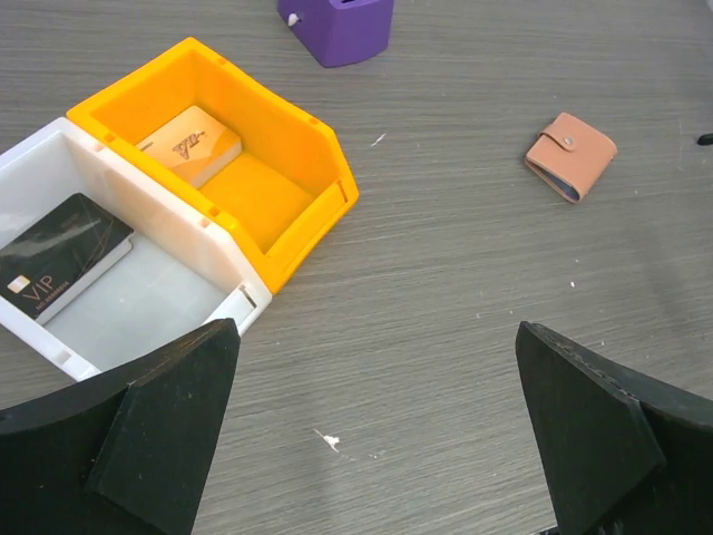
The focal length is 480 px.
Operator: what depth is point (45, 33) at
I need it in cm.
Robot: 45.3 cm.
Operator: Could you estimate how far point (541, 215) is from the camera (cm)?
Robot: 49.0 cm.
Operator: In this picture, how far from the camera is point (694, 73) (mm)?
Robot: 684 mm.
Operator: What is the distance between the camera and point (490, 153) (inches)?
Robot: 20.2 in.
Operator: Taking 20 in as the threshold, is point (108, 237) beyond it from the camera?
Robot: No.
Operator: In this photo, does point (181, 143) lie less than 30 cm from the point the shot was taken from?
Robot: No.
